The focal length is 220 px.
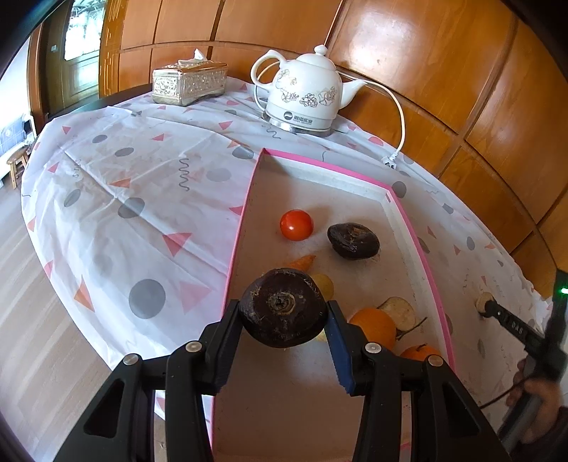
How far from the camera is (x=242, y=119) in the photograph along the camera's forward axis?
0.351m

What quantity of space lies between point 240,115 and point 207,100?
0.135 meters

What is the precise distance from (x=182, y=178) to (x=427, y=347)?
11.42 inches

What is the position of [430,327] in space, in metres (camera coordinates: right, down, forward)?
(0.142, 0.077, 0.164)

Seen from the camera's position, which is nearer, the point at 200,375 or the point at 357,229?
the point at 200,375

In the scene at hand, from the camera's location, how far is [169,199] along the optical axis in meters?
0.197

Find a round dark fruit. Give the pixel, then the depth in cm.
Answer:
[283, 312], 10.1 cm

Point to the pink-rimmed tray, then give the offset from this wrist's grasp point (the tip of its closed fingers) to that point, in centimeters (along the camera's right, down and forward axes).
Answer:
[405, 223], offset (14.9, -6.3, 10.1)

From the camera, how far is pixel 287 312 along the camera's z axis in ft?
0.332

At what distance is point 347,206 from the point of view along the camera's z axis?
0.849ft

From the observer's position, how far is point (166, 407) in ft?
0.144

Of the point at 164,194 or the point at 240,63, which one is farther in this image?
the point at 240,63

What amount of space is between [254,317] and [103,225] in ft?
0.569

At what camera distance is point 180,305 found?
0.138 meters

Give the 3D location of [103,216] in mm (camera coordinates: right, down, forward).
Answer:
(-176, -31, 161)

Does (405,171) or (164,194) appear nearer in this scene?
(164,194)

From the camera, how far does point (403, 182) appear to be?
0.326 meters

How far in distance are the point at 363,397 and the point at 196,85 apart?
23.45 inches

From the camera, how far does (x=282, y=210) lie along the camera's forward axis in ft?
0.728
